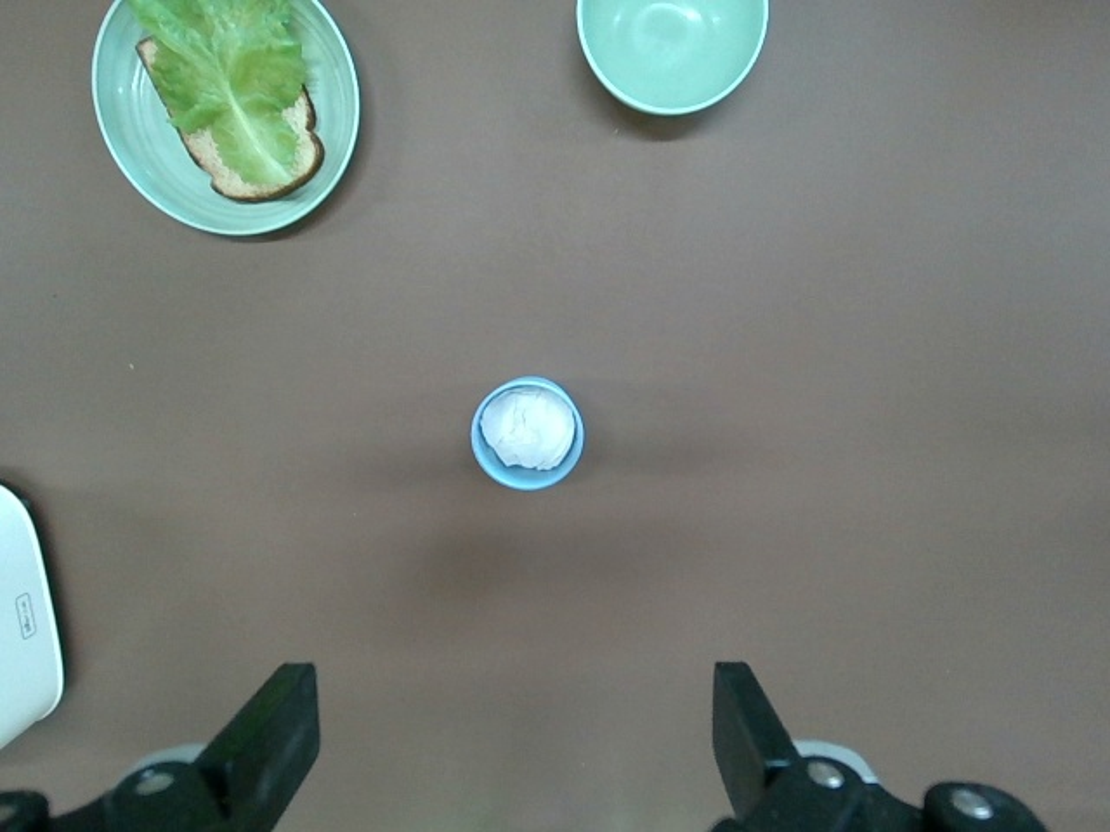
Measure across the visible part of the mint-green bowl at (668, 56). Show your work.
Physical size ≈ 12.1 cm
Edge pixels: (587, 58), (755, 58)
Size in the image = 755 - 587 = 168 px
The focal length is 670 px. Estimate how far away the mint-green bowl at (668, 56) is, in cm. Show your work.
Depth = focal length * physical size / size in the image = 670 * 12.1 / 168 = 48.3 cm
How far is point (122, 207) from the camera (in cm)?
54.1
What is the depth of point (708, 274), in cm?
55.6
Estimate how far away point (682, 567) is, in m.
0.605
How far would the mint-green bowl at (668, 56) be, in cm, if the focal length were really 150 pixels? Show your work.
Depth = focal length * physical size / size in the image = 150 * 12.1 / 168 = 10.8 cm
